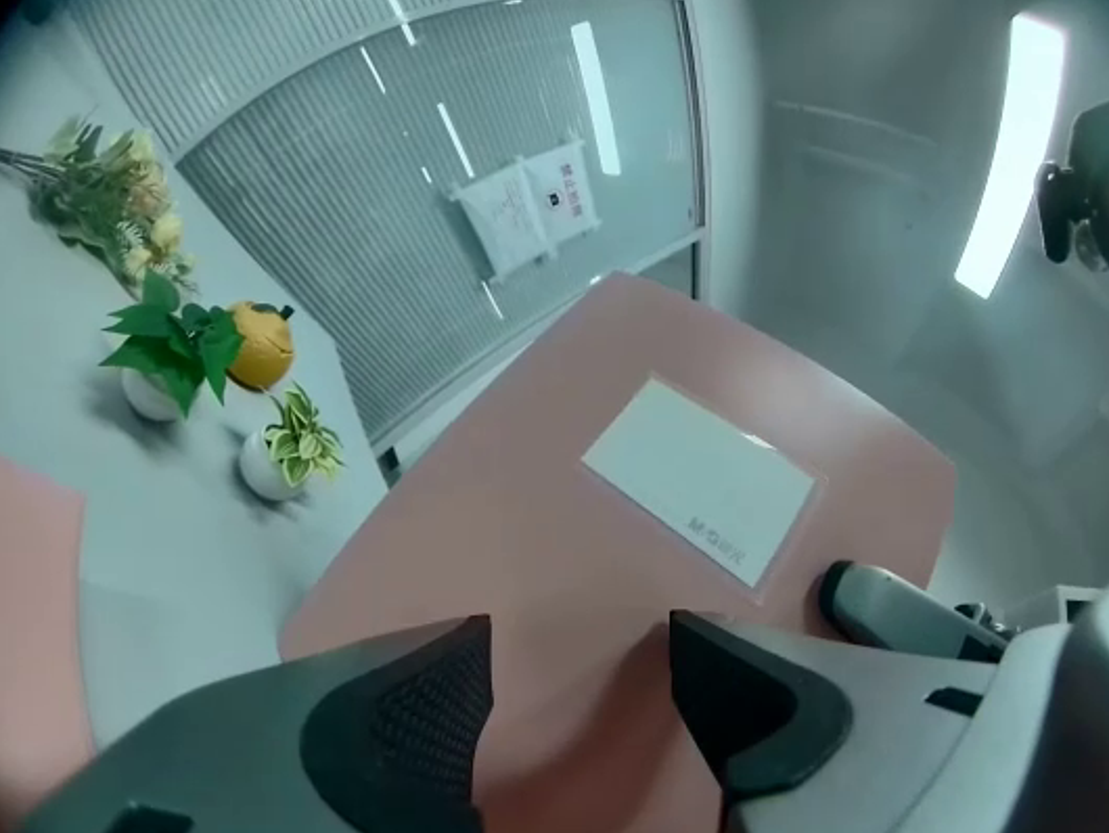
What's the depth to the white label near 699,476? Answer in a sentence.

The z-distance from the camera to the white label near 699,476 is 92 millimeters.

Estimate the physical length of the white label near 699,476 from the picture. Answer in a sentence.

The maximum extent of the white label near 699,476 is roughly 64 millimeters.

